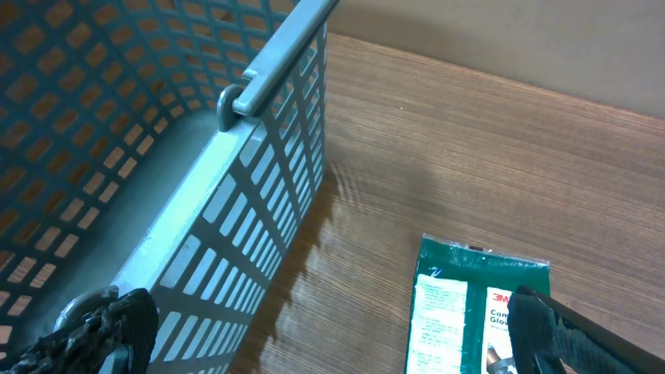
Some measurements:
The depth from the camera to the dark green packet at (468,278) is 36.5 cm.
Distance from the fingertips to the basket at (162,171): 41.7 cm.
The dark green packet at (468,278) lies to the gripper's right.
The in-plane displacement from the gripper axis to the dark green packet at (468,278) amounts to 14.6 cm right and 17.7 cm down.
